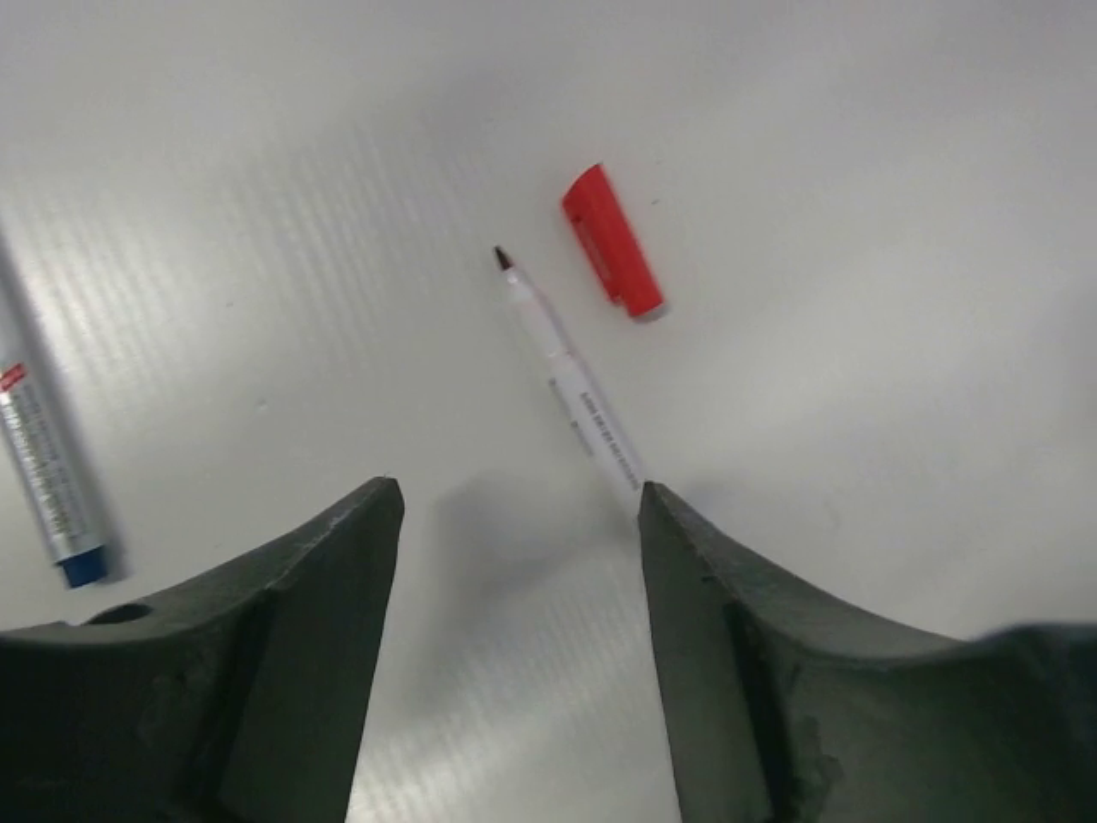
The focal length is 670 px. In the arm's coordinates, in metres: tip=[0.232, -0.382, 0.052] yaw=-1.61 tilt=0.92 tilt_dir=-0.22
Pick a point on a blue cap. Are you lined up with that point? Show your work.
Blue cap: at (81, 570)
Going straight down, the gripper lands at: (521, 487)
Gap right in the picture ≈ -0.107 m
Gap up in the picture ≈ -0.018 m
Picture right, in the arm's axes = (cos(yaw), sin(yaw)) = (cos(-1.61), sin(-1.61)) = (-0.039, -0.999)
Picture up, in the arm's axes = (-sin(yaw), cos(yaw)) = (0.999, -0.039)
Move = gap right × picture right + gap up × picture up = -0.107 × (-0.039, -0.999) + (-0.018) × (0.999, -0.039) = (-0.014, 0.108) m
Target = tip + move = (0.232, -0.382) + (-0.014, 0.108) = (0.218, -0.274) m
Length of the move = √((-0.014)² + 0.108²) = 0.109 m
Lined up (within 0.02 m)? 0.109 ≥ 0.02, so no
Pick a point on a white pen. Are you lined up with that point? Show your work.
White pen: at (595, 424)
Going straight down, the gripper lands at: (521, 487)
Gap right in the picture ≈ 0.020 m
Gap up in the picture ≈ 0.018 m
Picture right, in the arm's axes = (cos(yaw), sin(yaw)) = (cos(-1.61), sin(-1.61)) = (-0.039, -0.999)
Picture up, in the arm's axes = (-sin(yaw), cos(yaw)) = (0.999, -0.039)
Move = gap right × picture right + gap up × picture up = 0.020 × (-0.039, -0.999) + 0.018 × (0.999, -0.039) = (0.017, -0.021) m
Target = tip + move = (0.232, -0.382) + (0.017, -0.021) = (0.249, -0.403) m
Length of the move = √(0.017² + (-0.021)²) = 0.027 m
Lined up (within 0.02 m)? 0.027 ≥ 0.02, so no
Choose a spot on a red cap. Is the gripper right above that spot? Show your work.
Red cap: at (592, 206)
Going straight down, the gripper lands at: (521, 487)
Gap right in the picture ≈ 0.016 m
Gap up in the picture ≈ 0.076 m
Picture right, in the arm's axes = (cos(yaw), sin(yaw)) = (cos(-1.61), sin(-1.61)) = (-0.039, -0.999)
Picture up, in the arm's axes = (-sin(yaw), cos(yaw)) = (0.999, -0.039)
Move = gap right × picture right + gap up × picture up = 0.016 × (-0.039, -0.999) + 0.076 × (0.999, -0.039) = (0.075, -0.019) m
Target = tip + move = (0.232, -0.382) + (0.075, -0.019) = (0.307, -0.401) m
Length of the move = √(0.075² + (-0.019)²) = 0.077 m
Lined up (within 0.02 m)? 0.077 ≥ 0.02, so no
